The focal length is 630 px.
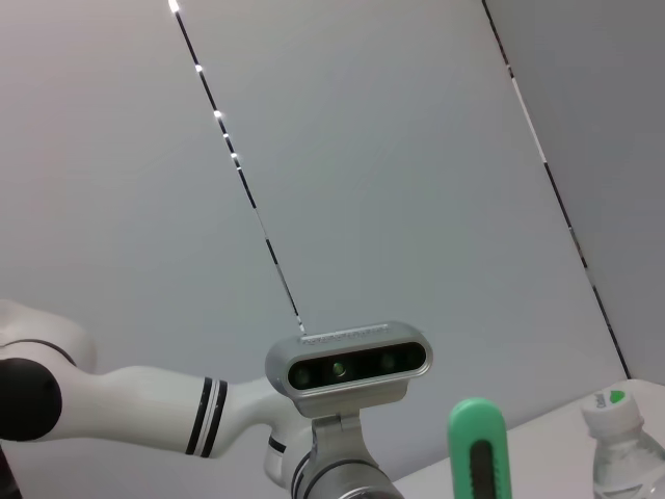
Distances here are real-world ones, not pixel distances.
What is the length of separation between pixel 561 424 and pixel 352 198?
15.96 inches

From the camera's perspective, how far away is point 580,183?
2.727ft

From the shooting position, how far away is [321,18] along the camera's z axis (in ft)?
2.85

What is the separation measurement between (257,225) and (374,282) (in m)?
0.18

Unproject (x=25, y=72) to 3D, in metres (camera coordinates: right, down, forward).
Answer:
(-0.402, -0.229, 0.813)

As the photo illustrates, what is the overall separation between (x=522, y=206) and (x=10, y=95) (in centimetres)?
69.6

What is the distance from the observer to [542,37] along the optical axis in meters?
0.79

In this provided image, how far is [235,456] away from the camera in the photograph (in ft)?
2.77

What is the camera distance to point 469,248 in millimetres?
884

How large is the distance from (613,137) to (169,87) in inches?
21.86

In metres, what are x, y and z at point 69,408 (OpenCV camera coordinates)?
(-0.177, 0.103, 0.415)

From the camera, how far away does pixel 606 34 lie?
2.221ft

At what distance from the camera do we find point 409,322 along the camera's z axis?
876mm

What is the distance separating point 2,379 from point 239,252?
1.530ft

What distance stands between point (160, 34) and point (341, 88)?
24.8 centimetres

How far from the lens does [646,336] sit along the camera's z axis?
0.82m

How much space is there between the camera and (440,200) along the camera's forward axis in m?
0.88

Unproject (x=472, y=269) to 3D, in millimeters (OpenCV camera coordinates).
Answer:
(186, 26, 884)
